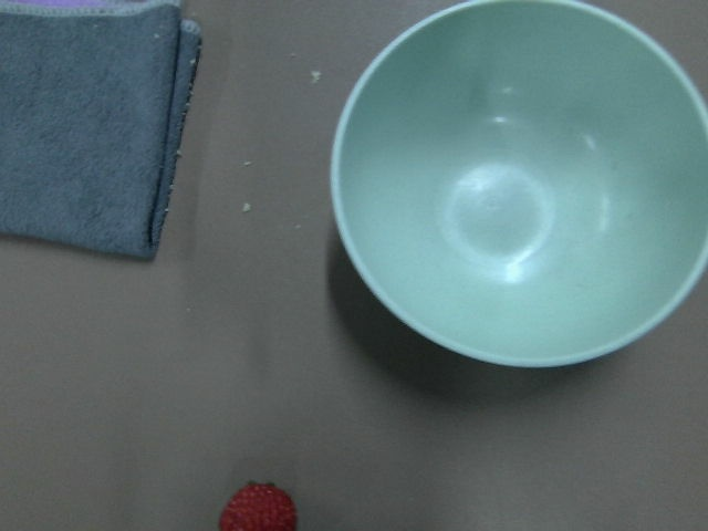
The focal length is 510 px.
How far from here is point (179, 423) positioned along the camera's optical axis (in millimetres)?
237

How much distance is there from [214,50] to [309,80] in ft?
0.169

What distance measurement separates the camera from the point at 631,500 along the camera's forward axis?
218 mm

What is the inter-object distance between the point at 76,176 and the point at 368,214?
0.145 m

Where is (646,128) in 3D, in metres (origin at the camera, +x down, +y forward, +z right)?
(-0.052, 0.198, 0.113)

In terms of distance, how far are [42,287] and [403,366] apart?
0.586ft

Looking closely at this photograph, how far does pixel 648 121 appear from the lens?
0.196 metres

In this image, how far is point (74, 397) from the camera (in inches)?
9.52

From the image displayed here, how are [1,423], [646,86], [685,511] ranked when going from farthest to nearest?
[1,423]
[685,511]
[646,86]

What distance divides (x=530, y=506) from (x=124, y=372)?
193 millimetres

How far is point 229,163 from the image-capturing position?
0.248 meters

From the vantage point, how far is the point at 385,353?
233 millimetres

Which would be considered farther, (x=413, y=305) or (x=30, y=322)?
(x=30, y=322)

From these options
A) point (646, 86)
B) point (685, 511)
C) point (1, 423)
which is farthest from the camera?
point (1, 423)

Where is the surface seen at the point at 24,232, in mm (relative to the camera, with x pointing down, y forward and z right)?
(-15, 243, -158)

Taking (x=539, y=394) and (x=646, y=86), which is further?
(x=539, y=394)

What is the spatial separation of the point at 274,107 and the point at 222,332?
4.37 inches

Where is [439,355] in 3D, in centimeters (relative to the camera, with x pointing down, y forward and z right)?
(4.1, 23.1, 3.8)

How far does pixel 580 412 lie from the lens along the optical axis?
223 mm

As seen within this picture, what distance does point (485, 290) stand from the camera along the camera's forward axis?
22.3cm

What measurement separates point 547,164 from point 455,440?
13.1 cm

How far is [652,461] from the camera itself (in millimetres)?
219

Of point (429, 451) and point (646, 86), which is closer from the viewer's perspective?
point (646, 86)
